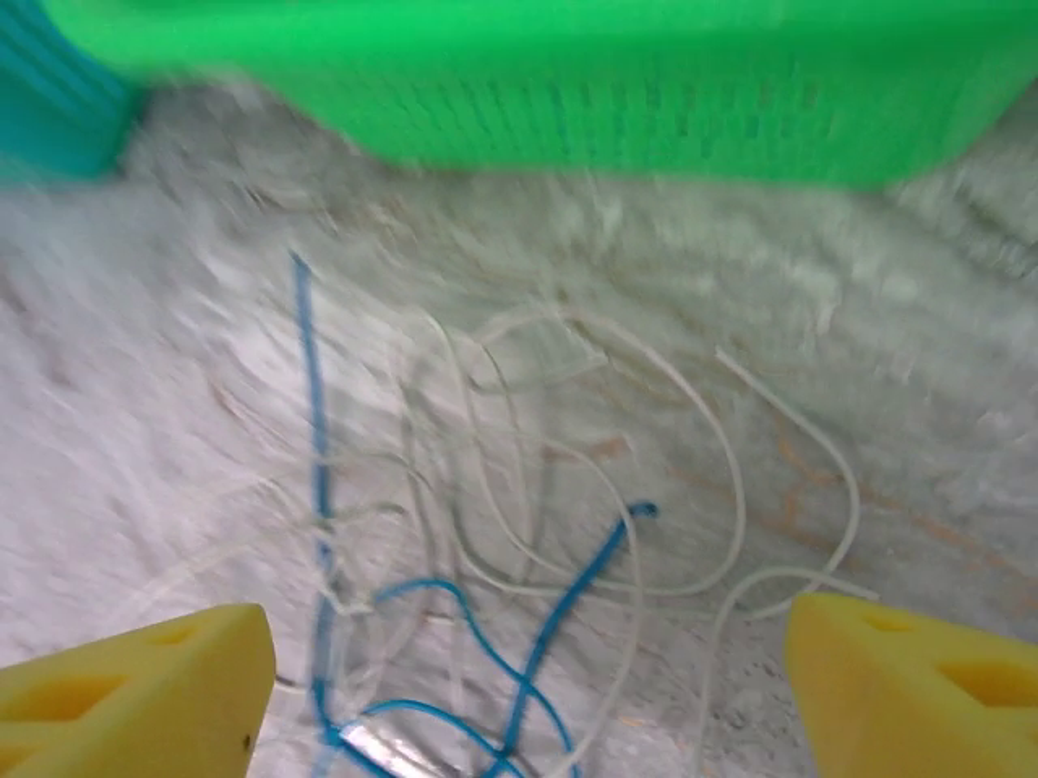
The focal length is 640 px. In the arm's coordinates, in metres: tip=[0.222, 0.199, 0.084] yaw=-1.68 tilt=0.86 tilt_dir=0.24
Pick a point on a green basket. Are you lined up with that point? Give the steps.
Green basket: pixel (780, 89)
Going straight down, the gripper lands at: (635, 624)
Offset right in the image ≈ 0.048 m
Offset up in the image ≈ 0.091 m
Image right, in the arm's axes = (cos(yaw), sin(yaw)) = (cos(-1.68), sin(-1.68)) = (-0.109, -0.994)
Image up, in the arm's axes = (-sin(yaw), cos(yaw)) = (0.994, -0.109)
Move = offset right * image right + offset up * image up = 0.048 * (-0.109, -0.994) + 0.091 * (0.994, -0.109) = (0.085, -0.058) m
New position = tip + move = (0.222, 0.199) + (0.085, -0.058) = (0.307, 0.141) m
Distance to move = sqrt(0.085^2 + (-0.058)^2) = 0.103 m
Lined up (within 0.02 m)? 0.103 >= 0.02, so no
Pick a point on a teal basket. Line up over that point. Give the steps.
Teal basket: pixel (67, 112)
Going straight down, the gripper lands at: (635, 624)
Offset right in the image ≈ -0.209 m
Offset up in the image ≈ 0.199 m
Image right, in the arm's axes = (cos(yaw), sin(yaw)) = (cos(-1.68), sin(-1.68)) = (-0.109, -0.994)
Image up, in the arm's axes = (-sin(yaw), cos(yaw)) = (0.994, -0.109)
Move = offset right * image right + offset up * image up = -0.209 * (-0.109, -0.994) + 0.199 * (0.994, -0.109) = (0.221, 0.186) m
New position = tip + move = (0.222, 0.199) + (0.221, 0.186) = (0.443, 0.385) m
Distance to move = sqrt(0.221^2 + 0.186^2) = 0.289 m
Lined up already (within 0.02 m)? 0.289 >= 0.02, so no
